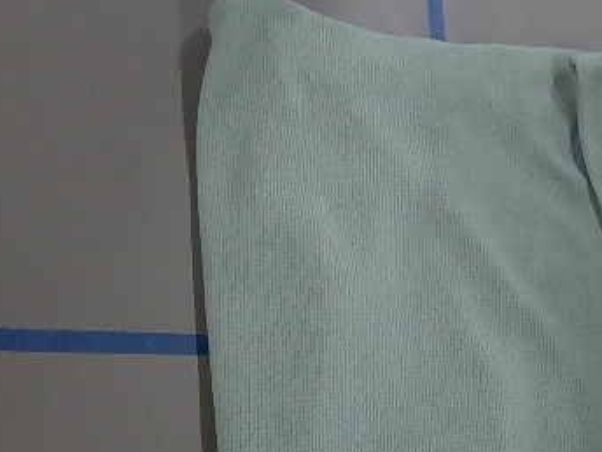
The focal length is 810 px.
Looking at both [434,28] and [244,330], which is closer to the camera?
[244,330]

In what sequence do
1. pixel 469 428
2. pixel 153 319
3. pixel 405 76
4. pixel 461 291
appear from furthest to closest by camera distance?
1. pixel 405 76
2. pixel 461 291
3. pixel 469 428
4. pixel 153 319

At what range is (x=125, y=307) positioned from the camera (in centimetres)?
38.1

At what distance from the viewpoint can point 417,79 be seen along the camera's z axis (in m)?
0.47

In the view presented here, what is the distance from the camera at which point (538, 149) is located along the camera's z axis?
0.49 m

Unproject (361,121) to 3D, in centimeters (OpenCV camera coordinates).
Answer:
(3.3, -5.7, 45.0)

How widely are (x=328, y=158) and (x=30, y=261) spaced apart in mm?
157

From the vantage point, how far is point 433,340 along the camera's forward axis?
41.9 cm

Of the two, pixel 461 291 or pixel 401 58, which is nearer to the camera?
pixel 461 291

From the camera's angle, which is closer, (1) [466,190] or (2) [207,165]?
(2) [207,165]

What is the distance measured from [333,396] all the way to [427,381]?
0.05m

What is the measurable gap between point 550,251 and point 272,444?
0.660 feet

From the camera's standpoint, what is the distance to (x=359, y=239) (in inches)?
16.77

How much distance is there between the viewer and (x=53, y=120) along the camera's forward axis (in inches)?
15.80

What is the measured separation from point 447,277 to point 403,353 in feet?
0.17

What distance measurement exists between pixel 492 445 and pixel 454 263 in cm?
9.9

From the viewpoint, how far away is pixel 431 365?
0.41 metres

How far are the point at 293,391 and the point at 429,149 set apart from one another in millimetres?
163

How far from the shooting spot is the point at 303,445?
37.9 centimetres

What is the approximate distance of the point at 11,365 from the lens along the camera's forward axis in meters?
0.36

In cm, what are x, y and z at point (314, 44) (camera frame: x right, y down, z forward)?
(0.8, -9.9, 45.2)

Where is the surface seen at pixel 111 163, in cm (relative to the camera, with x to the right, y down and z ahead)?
(-9.1, -3.0, 40.2)

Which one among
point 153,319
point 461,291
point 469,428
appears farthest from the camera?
point 461,291
